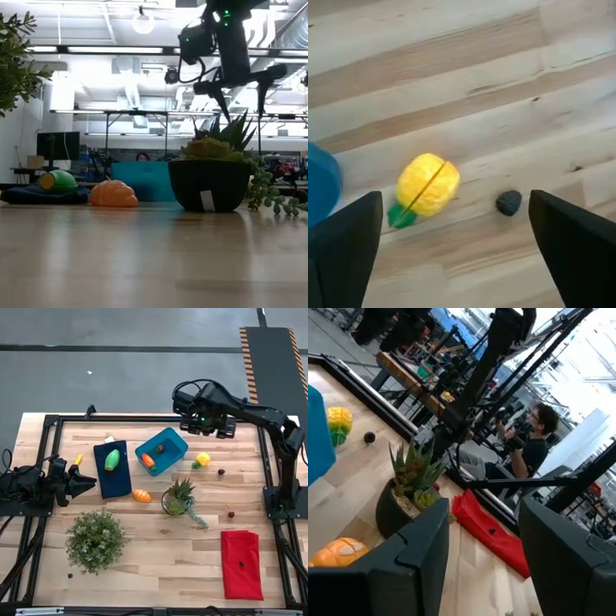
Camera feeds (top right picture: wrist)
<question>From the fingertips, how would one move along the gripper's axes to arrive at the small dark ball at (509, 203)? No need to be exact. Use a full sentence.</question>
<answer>The end effector reaches the small dark ball at (509, 203) with its fingertips after moving 6 cm to the right, 8 cm down and 14 cm forward.</answer>
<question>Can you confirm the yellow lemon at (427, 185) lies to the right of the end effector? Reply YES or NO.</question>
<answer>NO</answer>
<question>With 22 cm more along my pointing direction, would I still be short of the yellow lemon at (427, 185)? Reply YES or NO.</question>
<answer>NO</answer>
